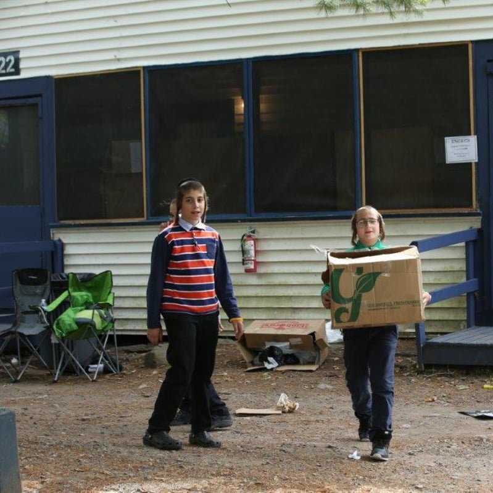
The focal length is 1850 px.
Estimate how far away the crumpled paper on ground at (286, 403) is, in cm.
1413.3
